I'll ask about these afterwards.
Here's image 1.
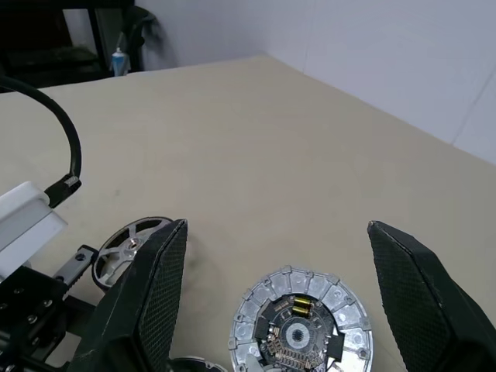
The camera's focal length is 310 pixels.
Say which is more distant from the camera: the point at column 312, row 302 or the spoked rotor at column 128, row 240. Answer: The spoked rotor at column 128, row 240.
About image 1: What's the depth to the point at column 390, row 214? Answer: 0.336 m.
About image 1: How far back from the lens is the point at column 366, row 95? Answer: 0.591 m.
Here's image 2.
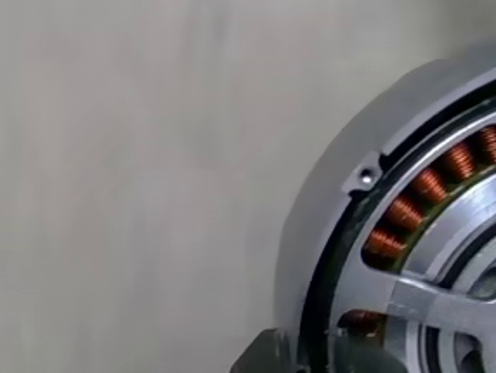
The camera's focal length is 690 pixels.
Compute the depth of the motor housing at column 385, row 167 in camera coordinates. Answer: 0.095 m.
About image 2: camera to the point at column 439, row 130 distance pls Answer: 0.094 m.
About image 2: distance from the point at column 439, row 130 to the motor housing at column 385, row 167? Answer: 0.009 m.
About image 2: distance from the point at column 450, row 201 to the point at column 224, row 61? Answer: 0.070 m.
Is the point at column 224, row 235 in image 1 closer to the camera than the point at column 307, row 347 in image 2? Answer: No.
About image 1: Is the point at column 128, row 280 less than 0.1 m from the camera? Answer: Yes.
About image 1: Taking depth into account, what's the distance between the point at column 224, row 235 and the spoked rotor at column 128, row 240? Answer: 0.092 m.
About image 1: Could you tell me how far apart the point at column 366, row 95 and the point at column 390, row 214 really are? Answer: 0.337 m.
